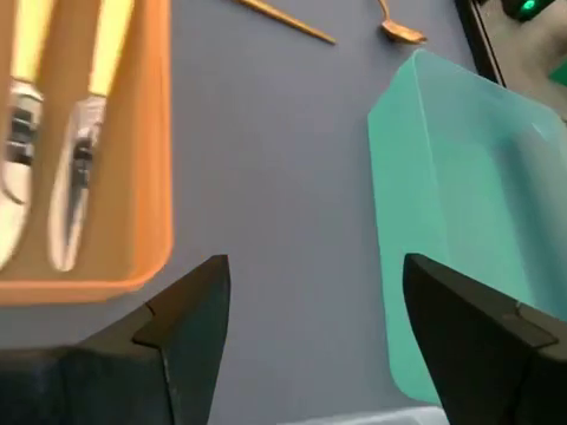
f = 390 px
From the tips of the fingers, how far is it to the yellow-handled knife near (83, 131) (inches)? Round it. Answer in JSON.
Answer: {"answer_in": 7}
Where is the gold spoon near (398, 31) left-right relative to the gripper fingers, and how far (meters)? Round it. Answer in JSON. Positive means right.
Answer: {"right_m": 0.12}
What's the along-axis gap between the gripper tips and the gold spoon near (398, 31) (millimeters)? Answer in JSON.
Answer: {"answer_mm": 345}
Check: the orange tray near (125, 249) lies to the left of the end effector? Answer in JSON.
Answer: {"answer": true}
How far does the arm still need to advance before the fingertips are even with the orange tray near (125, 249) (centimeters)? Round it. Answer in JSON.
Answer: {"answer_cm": 9}
